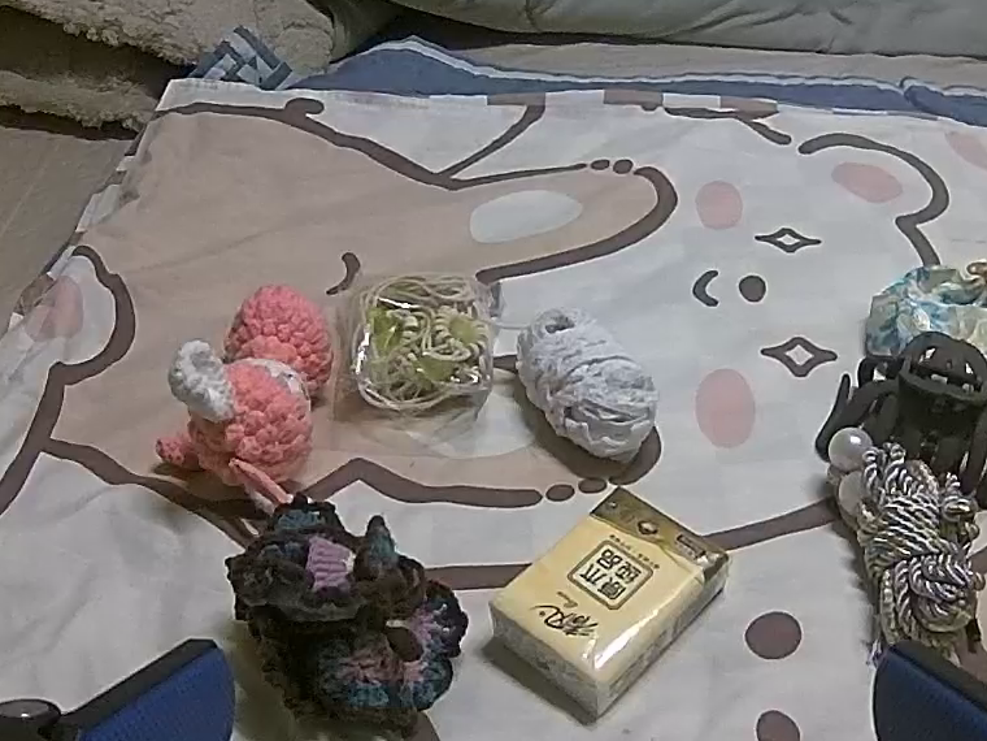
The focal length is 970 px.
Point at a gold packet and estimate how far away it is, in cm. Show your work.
Position in the image: (603, 603)
Edge pixels: (537, 669), (676, 521)
Apparent span = √((676 − 537)² + (669 − 521)²) = 203 px
Real span ≈ 7.6 cm
Distance = focal length × real span / apparent span = 970 × 7.6 / 203 = 36.3 cm
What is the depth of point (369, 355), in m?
0.444
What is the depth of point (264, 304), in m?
0.432
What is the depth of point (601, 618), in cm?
33.6
